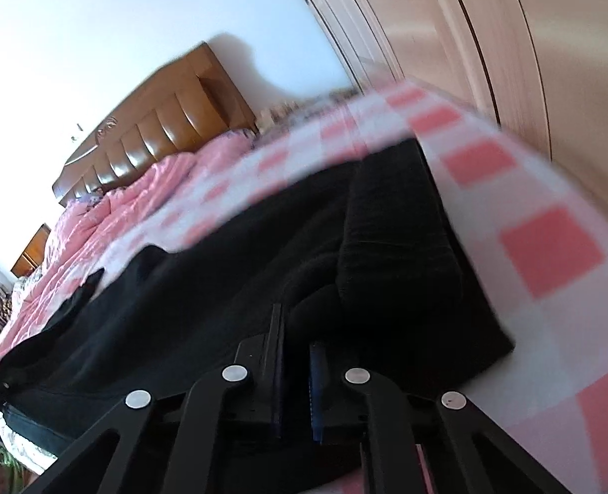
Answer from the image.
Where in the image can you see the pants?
<245, 302>
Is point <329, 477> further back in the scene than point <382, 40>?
Nope.
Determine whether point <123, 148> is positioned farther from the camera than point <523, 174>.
Yep.
